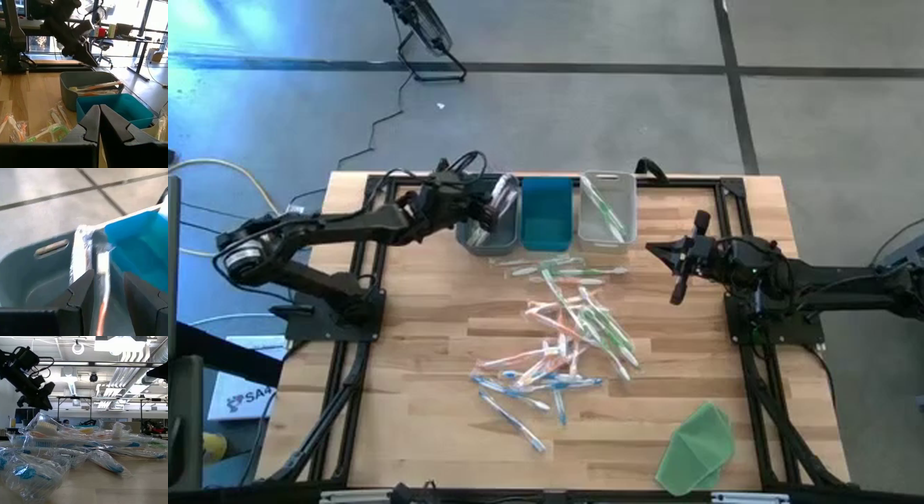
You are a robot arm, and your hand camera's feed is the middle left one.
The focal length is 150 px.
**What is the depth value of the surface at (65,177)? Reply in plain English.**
The distance from the camera to the surface at (65,177) comes out to 2.21 m.

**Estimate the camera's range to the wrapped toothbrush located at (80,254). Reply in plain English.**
From where the picture was taken, the wrapped toothbrush located at (80,254) is about 0.19 m away.

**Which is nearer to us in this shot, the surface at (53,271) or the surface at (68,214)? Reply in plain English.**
Between the surface at (53,271) and the surface at (68,214), the one that comes first in depth is the surface at (53,271).

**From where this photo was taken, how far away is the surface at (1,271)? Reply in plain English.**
From where the picture was taken, the surface at (1,271) is about 0.17 m away.

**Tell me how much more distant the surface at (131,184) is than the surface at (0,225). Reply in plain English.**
Subtracting the depth of the surface at (0,225) from that of the surface at (131,184) gives 0.83 m.

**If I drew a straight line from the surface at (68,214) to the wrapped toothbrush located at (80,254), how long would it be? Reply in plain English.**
A straight line from the surface at (68,214) to the wrapped toothbrush located at (80,254) would be 1.55 m long.

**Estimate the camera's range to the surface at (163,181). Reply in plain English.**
Seen from the camera, the surface at (163,181) lies at a depth of 2.47 m.

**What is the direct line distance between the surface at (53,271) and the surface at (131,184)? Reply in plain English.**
The distance separating the surface at (53,271) and the surface at (131,184) is roughly 2.44 m.

